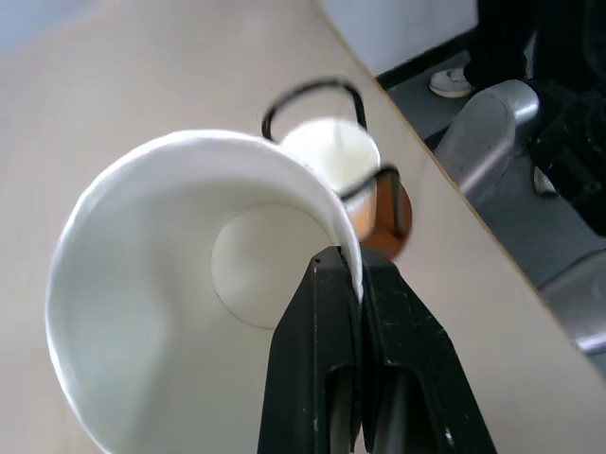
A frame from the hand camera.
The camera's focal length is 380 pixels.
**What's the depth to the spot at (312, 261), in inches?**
3.1

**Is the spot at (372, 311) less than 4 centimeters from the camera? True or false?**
false

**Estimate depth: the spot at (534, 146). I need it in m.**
0.400

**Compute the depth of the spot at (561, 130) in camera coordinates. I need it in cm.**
36.7

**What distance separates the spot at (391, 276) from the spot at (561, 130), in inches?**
15.6

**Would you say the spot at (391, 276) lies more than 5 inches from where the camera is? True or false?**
false

